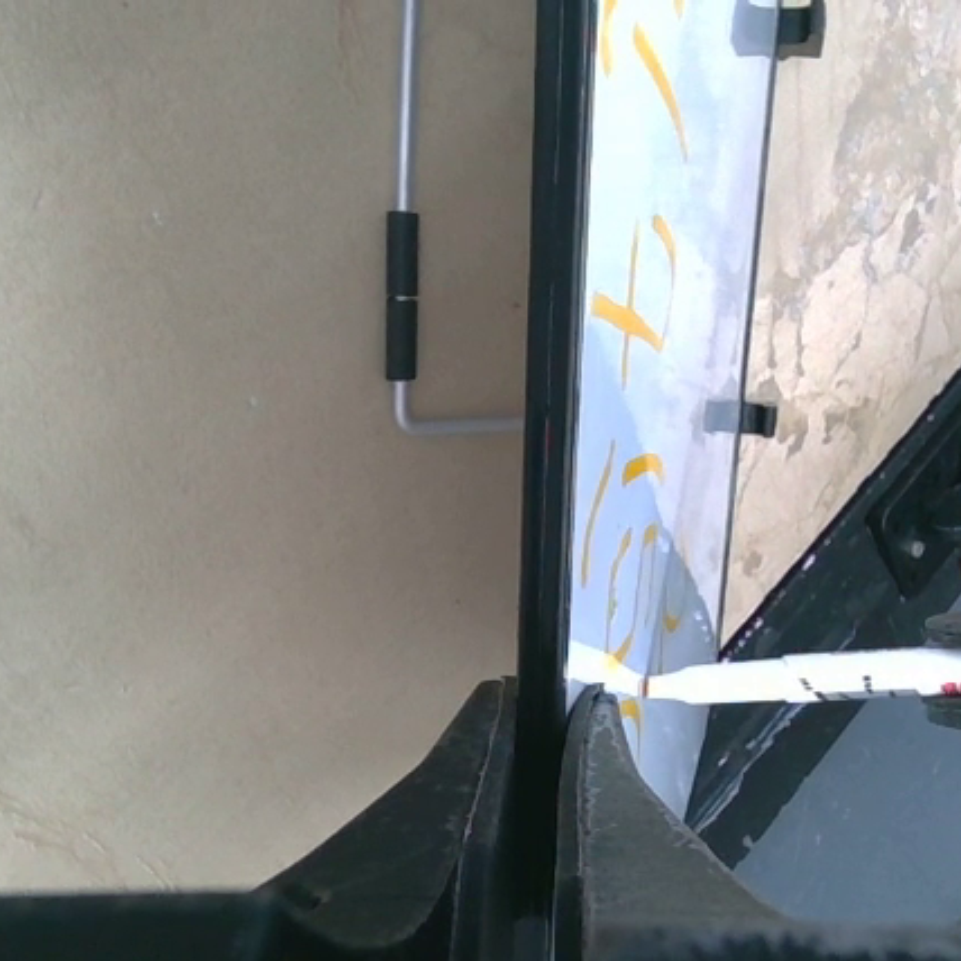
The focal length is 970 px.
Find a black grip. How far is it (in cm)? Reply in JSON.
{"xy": [400, 225], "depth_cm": 30.8}
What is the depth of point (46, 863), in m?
0.290
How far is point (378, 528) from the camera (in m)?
0.333
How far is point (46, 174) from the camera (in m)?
0.244
